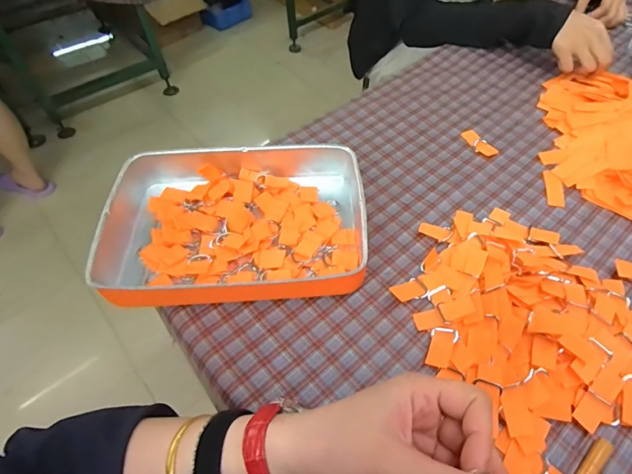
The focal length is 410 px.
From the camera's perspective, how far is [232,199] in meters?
0.49

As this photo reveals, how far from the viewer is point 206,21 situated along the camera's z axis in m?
2.12

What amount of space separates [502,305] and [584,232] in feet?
0.56

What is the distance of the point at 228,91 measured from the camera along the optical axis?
192.0cm

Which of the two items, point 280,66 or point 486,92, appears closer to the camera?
point 486,92

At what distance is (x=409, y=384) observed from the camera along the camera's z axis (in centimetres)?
23.1

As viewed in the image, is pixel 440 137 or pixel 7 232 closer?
pixel 440 137

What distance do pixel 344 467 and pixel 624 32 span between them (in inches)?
34.07

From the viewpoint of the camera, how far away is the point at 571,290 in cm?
38.2

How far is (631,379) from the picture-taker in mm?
337

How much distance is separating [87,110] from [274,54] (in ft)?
2.75

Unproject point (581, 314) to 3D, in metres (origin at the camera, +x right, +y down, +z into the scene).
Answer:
(0.254, 0.074, 0.366)

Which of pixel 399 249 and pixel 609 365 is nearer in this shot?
pixel 609 365

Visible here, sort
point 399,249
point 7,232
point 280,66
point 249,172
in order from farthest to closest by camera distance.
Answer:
point 280,66 → point 7,232 → point 249,172 → point 399,249

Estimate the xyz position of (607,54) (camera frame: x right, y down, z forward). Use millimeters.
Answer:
(424, -266, 554)

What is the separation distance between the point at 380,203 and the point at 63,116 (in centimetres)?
171.0

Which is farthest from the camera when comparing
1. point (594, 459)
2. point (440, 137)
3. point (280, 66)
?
point (280, 66)

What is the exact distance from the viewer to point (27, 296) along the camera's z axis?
1.37m

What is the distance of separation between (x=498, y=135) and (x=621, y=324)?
297 millimetres

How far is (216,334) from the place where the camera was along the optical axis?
1.330ft

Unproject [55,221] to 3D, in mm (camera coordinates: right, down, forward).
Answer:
(-852, -53, 1445)

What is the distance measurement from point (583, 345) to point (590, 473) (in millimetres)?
102

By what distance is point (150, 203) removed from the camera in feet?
1.62
